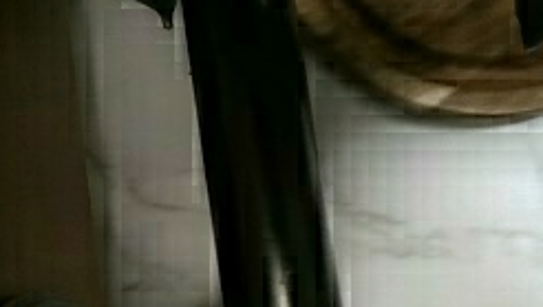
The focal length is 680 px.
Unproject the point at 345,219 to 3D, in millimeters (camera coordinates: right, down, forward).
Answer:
(22, 19, 203)

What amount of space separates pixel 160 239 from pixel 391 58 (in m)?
0.086

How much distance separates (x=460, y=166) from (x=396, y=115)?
23 millimetres

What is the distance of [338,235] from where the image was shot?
202 millimetres

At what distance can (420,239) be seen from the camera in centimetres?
20.1

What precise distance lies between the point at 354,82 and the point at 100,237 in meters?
0.090

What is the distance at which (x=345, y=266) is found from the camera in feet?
0.661

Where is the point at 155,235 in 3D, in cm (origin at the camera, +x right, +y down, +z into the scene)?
(-3.5, 2.5, 20.4)

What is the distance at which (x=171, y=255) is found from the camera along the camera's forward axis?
20.4 cm

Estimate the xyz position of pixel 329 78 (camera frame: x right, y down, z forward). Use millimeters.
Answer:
(17, -22, 207)

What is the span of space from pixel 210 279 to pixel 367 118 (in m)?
0.067

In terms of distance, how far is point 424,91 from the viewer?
18.9 cm

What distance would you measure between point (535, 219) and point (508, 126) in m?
0.027

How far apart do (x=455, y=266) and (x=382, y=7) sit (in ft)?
0.250

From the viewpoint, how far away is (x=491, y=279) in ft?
0.655

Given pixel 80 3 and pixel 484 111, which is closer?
pixel 484 111

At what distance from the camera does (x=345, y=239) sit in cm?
20.2

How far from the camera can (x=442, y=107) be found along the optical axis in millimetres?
189

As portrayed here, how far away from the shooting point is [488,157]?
0.665 feet
